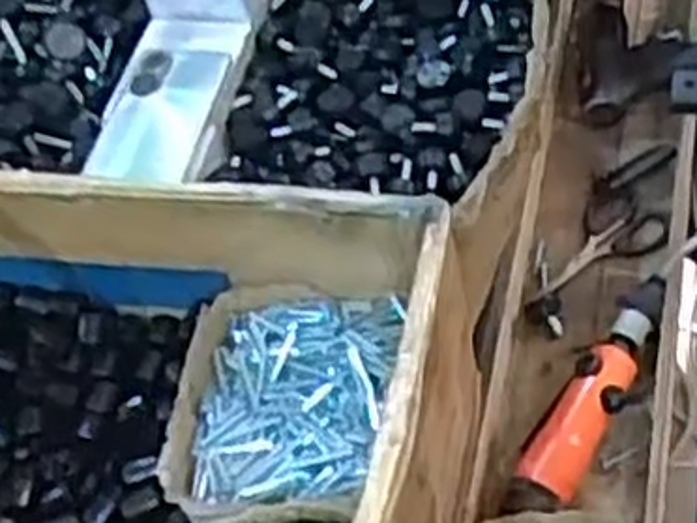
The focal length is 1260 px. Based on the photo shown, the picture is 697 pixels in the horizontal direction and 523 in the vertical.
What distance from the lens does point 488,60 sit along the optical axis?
0.95m

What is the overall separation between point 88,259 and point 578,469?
34.8 cm

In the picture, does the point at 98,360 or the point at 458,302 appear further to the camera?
the point at 98,360

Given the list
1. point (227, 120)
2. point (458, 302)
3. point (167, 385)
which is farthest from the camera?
point (227, 120)

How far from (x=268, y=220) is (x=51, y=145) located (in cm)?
31.0

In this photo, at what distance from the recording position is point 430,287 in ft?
2.32

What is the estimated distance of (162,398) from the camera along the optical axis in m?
0.87

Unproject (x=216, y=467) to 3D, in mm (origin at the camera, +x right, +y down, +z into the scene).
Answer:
(-75, 123, 798)

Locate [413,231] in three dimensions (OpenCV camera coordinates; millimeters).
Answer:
(39, -18, 763)

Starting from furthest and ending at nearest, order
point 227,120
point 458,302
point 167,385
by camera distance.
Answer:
1. point 227,120
2. point 167,385
3. point 458,302

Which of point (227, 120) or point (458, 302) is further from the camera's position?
point (227, 120)

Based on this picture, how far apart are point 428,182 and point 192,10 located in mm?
277

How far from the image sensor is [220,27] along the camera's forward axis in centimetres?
104.8

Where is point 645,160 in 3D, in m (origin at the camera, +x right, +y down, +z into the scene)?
(0.244, -0.083, 1.021)

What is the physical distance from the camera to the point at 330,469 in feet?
2.50

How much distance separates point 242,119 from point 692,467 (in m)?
0.76

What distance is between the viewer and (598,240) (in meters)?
0.98

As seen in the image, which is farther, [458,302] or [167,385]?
[167,385]

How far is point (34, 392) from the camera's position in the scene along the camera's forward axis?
888 mm

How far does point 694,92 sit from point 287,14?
0.43 metres

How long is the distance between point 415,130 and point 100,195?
243 mm

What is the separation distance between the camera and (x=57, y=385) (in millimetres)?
889

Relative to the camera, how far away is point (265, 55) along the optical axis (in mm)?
1034
